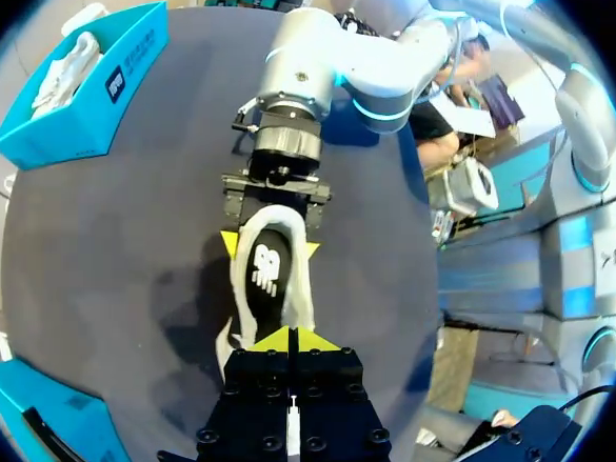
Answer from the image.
[request] How distant is the point at (213, 358) from the point at (410, 378) in cm? Answer in JSON.
[reply] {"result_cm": 37.2}
[request] How distant is the point at (454, 129) from the point at (331, 312) in cm? Answer in JSON.
[reply] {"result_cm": 120.0}
[request] How distant is the point at (136, 108) from the point at (309, 169) in cm? Answer in JSON.
[reply] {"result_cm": 35.7}
[request] What depth does the camera see the point at (410, 378) at in cm? Answer in JSON.
[reply] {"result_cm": 34.2}
[request] Which of the point at (309, 169) and the point at (454, 129) is at the front, depth-wise? Answer in JSON.
[reply] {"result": "point at (309, 169)"}
[request] Would you say the point at (213, 358) or the point at (326, 221) is farther from the camera? Answer in JSON.
[reply] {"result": "point at (326, 221)"}
[request] Check whether the distance from the camera to the point at (136, 108) is below 65 cm. Answer in JSON.
[reply] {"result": true}
